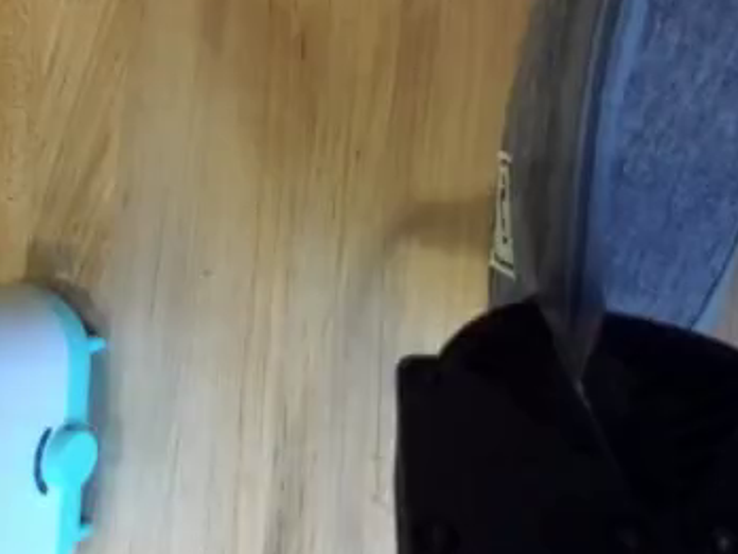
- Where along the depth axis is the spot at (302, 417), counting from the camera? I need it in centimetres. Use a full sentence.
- Relative to the camera, the spot at (302, 417) sits at a depth of 31.7 centimeters.
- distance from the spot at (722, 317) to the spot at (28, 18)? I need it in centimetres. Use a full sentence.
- A string stretched from the spot at (722, 317) to the spot at (28, 18) would measure 32.4 centimeters.
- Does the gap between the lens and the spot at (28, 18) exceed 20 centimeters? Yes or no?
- yes
